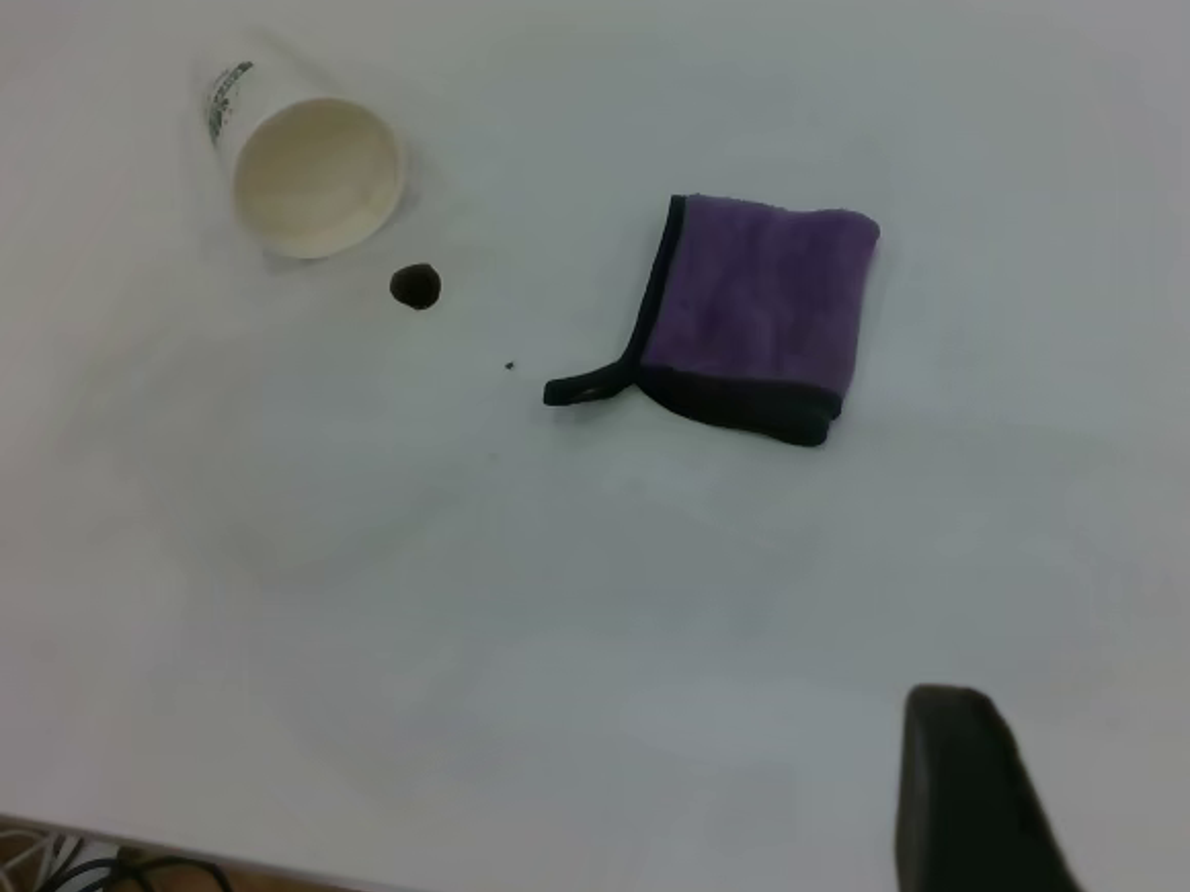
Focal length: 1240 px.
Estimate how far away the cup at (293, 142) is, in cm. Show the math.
Physical size ≈ 7.9 cm
Opposite edges: (232, 204), (342, 94)
Size in the image = √((342 - 232)² + (204 - 94)²) = 156 px
Depth = focal length · physical size / size in the image = 1240 · 7.9 / 156 = 62.8 cm
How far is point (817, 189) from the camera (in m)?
0.646
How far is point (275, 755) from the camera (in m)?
0.507
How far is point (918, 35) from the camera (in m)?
0.700
